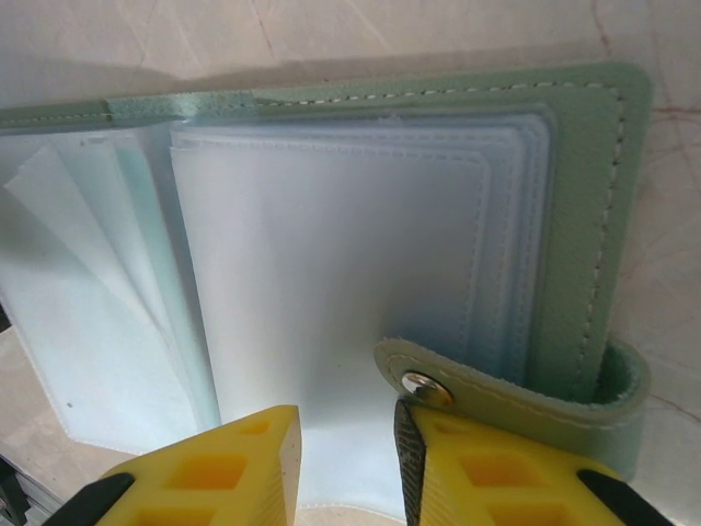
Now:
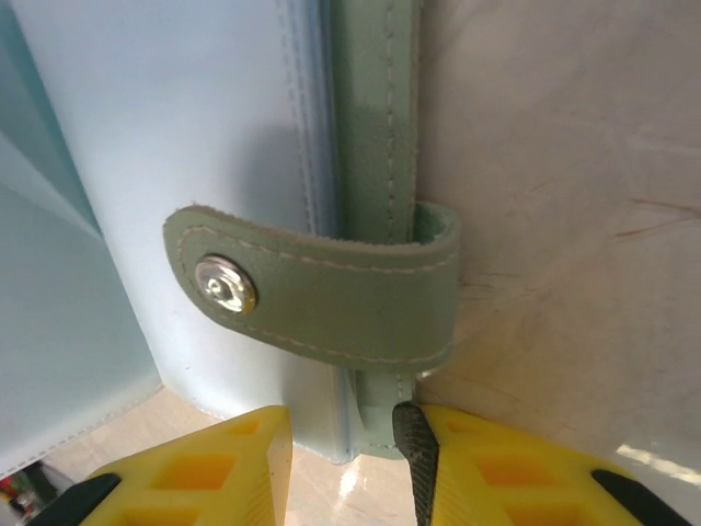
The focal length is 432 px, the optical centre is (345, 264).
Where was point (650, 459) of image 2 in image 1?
out of view
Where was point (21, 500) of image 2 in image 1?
out of view
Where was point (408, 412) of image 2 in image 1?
on the gripper
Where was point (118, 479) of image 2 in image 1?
on the gripper
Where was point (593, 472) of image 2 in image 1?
on the gripper
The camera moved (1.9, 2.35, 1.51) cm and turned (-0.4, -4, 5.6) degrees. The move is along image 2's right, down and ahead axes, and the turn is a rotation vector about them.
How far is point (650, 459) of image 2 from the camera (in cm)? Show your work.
Match in image 1: out of view, so can't triangulate
Estimated depth ≈ 7.0 cm
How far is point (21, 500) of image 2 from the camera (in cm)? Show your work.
Match in image 1: out of view, so can't triangulate
Estimated depth ≈ 33.9 cm
